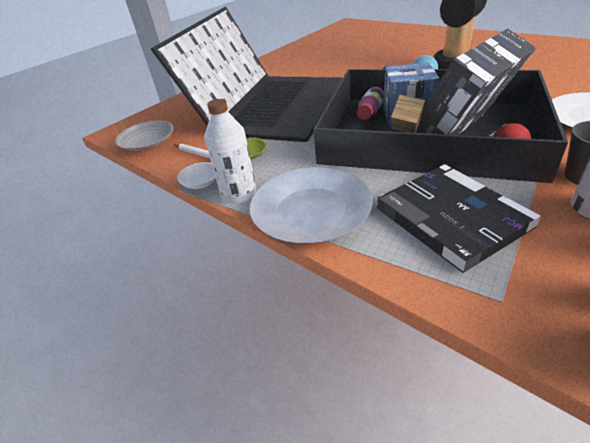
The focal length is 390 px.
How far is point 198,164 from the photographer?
759 mm

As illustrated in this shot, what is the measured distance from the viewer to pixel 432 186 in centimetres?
61.8

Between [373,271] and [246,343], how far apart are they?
81.7 cm

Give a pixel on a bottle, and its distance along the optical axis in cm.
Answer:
(371,102), 80.5 cm

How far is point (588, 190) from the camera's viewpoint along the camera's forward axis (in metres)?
0.542

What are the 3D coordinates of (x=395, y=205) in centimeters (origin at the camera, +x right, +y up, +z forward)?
(15.5, 2.5, 59.3)

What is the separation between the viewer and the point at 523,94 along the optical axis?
2.716ft

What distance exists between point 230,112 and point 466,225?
626 millimetres

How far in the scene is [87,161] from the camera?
2.295m

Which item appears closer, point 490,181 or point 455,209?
point 455,209

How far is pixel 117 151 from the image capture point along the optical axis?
885 mm

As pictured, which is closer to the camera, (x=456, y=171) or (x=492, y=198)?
(x=492, y=198)

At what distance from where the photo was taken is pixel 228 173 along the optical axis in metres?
0.640

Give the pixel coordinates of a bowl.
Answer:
[197, 175]

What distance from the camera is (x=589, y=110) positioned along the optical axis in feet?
2.596

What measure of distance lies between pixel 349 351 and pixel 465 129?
28.46 inches

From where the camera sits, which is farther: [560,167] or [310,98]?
[310,98]

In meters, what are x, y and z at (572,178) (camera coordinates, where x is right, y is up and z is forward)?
(0.449, 0.069, 0.625)

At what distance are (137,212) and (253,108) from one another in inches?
44.31
